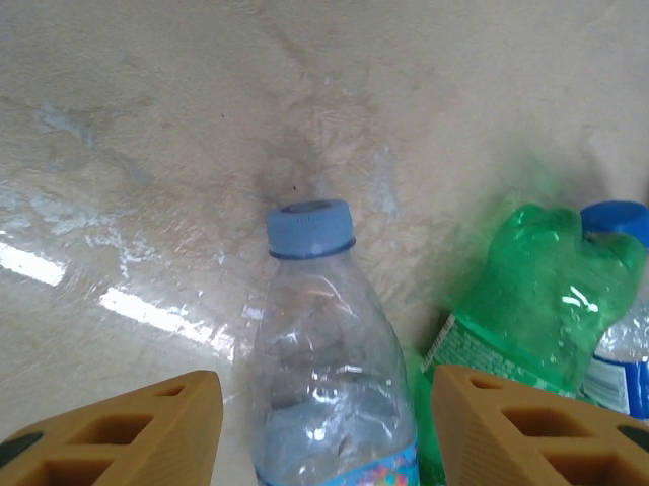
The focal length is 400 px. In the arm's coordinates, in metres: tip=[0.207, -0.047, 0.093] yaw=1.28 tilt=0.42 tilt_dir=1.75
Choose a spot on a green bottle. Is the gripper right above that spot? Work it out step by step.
Green bottle: pixel (517, 305)
Going straight down, the gripper lands at: (251, 274)
Gap right in the picture ≈ 0.105 m
Gap up in the picture ≈ -0.013 m
Picture right, in the arm's axes = (cos(yaw), sin(yaw)) = (cos(1.28), sin(1.28)) = (0.287, 0.958)
Picture up, in the arm's axes = (-sin(yaw), cos(yaw)) = (-0.958, 0.287)
Move = gap right * picture right + gap up * picture up = 0.105 * (0.287, 0.958) + (-0.013) * (-0.958, 0.287) = (0.043, 0.097) m
New position = tip + move = (0.207, -0.047) + (0.043, 0.097) = (0.250, 0.050) m
Length of the move = sqrt(0.043^2 + 0.097^2) = 0.106 m
Lined up (within 0.02 m)? 0.106 >= 0.02, so no
